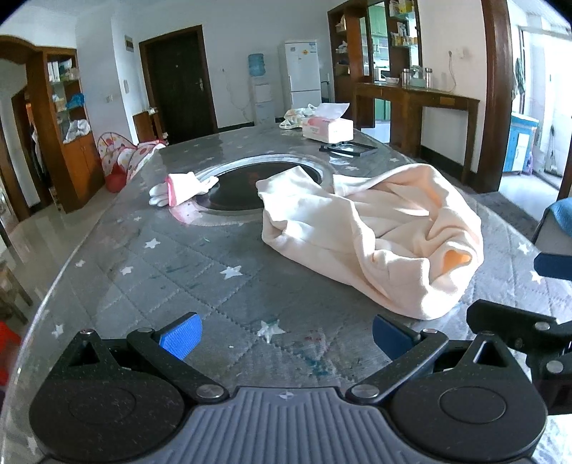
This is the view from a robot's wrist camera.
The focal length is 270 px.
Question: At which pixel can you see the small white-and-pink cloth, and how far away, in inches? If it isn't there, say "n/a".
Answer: [178, 188], 16.7 in

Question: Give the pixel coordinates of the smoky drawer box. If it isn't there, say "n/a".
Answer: n/a

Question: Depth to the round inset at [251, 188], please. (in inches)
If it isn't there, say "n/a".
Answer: 18.1 in, roughly.

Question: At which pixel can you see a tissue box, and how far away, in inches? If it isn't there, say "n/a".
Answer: [327, 128], 23.9 in

